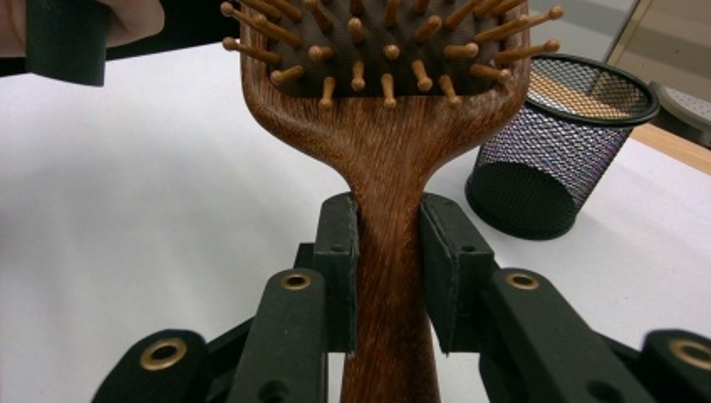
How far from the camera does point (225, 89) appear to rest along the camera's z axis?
390 millimetres

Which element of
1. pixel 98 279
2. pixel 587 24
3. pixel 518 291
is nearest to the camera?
pixel 518 291

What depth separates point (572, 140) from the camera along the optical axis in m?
0.20

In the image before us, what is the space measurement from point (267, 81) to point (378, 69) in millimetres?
27

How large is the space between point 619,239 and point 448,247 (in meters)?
0.26

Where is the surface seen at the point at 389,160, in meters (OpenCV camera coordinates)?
(0.008, -0.010, 0.087)

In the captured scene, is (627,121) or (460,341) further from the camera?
(627,121)

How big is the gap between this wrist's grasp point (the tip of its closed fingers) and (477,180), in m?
0.18

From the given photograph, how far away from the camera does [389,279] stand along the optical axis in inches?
3.36

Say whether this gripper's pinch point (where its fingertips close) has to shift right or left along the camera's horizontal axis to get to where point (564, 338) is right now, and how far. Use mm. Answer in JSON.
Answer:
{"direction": "right", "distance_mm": 22}

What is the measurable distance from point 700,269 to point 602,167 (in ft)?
0.36

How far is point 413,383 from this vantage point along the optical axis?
82mm

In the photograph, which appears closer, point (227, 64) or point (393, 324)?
point (393, 324)

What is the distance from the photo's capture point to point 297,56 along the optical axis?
0.09 m

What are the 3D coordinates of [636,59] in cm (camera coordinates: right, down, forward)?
(93.2, -46.8, 119.7)

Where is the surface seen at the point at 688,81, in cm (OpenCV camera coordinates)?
(102.7, -36.8, 111.6)

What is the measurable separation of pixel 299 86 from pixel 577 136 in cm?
17.7

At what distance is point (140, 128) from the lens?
1.084 feet

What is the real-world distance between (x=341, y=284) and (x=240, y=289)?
165mm

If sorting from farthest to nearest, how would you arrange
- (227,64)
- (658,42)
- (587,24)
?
(587,24), (658,42), (227,64)

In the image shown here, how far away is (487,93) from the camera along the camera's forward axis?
88mm

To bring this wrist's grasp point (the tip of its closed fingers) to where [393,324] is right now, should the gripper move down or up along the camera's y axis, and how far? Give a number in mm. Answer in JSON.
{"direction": "down", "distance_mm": 22}

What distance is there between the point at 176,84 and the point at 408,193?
38.7 centimetres

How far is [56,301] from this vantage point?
0.670 feet

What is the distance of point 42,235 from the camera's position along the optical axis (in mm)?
237

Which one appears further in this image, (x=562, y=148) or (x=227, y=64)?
(x=227, y=64)

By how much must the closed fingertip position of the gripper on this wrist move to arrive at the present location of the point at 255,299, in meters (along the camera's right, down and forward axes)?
(-0.067, 0.051, 0.101)
